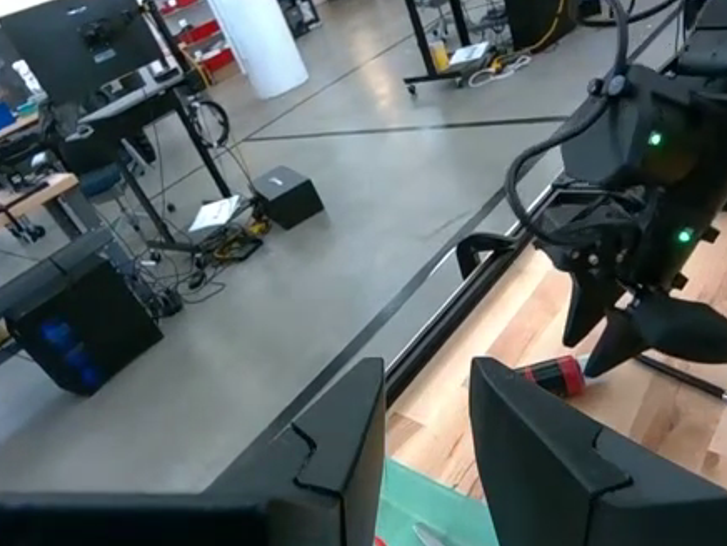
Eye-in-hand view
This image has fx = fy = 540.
Report the depth value at the blue-handled scissors at x=432, y=540. Tell me briefly.
About 0.407 metres from the camera.
Is the blue-handled scissors at x=432, y=540 positioned to the left or right of the gripper in this frame? Tell me briefly.
Going by the photo, right.
Figure out if the end effector must move up or down in its own image frame to point at the blue-handled scissors at x=432, y=540. Tell me briefly.
Down.
